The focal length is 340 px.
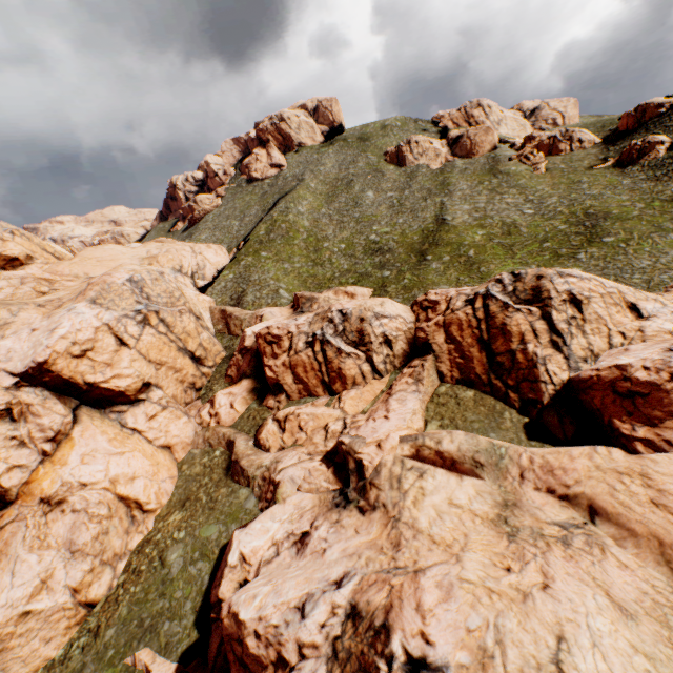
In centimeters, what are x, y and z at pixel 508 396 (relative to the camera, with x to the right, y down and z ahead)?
(1343, 472, 2628)

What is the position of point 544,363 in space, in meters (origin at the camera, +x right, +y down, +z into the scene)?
(15.68, 2.02, 25.41)

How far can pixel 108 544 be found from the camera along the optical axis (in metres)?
25.2

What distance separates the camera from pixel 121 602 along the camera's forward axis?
2298 cm

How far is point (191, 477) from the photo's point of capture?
30703 mm

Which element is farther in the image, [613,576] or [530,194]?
[530,194]

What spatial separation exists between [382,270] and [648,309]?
3170cm

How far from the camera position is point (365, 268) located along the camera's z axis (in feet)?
178

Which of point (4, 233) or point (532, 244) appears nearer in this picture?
point (532, 244)

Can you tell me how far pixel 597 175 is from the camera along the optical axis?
53531 mm

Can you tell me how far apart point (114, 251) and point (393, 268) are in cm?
4339

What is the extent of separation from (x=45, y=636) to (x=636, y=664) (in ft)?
103

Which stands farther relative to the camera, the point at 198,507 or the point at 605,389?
the point at 198,507

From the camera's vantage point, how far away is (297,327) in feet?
120

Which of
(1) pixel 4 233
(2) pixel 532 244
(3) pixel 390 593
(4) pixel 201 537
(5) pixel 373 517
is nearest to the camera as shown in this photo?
(3) pixel 390 593

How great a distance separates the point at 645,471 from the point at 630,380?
5.48 m

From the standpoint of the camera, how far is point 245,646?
48.8ft

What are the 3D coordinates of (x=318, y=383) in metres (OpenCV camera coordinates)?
(-1.87, 4.75, 34.12)

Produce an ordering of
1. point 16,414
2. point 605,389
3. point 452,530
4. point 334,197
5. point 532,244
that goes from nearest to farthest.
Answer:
point 452,530
point 605,389
point 16,414
point 532,244
point 334,197

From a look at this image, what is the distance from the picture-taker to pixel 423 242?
176 ft

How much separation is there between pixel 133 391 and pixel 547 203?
203 ft

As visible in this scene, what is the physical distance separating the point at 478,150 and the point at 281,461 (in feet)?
246

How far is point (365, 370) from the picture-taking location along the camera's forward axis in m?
33.2
